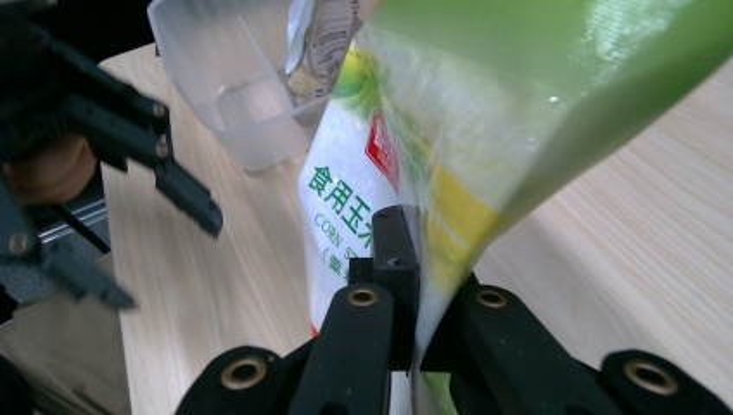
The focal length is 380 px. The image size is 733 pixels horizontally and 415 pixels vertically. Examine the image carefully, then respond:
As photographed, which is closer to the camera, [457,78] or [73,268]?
[457,78]

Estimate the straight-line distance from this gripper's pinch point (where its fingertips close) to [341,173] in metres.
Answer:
0.053

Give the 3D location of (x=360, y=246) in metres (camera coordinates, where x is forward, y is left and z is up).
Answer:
(0.145, 0.002, -0.015)

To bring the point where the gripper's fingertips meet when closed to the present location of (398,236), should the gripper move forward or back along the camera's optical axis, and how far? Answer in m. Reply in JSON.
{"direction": "back", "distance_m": 0.022}

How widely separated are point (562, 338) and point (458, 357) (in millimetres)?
165

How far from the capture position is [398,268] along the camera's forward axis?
0.077 m

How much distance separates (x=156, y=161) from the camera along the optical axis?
180 mm

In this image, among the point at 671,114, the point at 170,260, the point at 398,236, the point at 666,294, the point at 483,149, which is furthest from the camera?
the point at 671,114

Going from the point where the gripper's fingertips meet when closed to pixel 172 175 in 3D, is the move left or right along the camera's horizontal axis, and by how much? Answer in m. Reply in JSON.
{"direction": "left", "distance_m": 0.102}

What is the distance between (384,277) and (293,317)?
169mm

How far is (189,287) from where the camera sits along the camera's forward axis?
0.250 m

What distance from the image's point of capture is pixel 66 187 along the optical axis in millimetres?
191

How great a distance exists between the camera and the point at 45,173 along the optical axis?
0.586 ft

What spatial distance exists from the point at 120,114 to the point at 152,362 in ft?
0.471

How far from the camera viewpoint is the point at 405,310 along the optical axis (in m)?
0.079

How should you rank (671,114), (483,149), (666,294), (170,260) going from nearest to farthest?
(483,149), (666,294), (170,260), (671,114)

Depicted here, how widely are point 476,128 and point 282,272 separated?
202 mm

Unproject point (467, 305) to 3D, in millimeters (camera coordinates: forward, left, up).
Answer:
(69, -19, -18)

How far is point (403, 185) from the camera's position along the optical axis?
0.104 meters

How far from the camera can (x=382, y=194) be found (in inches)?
5.25

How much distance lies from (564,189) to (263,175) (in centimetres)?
22.5

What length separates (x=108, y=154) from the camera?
7.84 inches

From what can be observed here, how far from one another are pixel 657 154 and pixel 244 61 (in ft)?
1.157

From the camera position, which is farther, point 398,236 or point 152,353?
point 152,353

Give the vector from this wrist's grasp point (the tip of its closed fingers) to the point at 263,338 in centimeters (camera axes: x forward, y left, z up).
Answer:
(11.2, 7.0, -7.2)

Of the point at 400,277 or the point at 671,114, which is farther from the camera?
the point at 671,114

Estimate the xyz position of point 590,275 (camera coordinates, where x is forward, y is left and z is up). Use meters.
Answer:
(0.223, -0.134, -0.041)
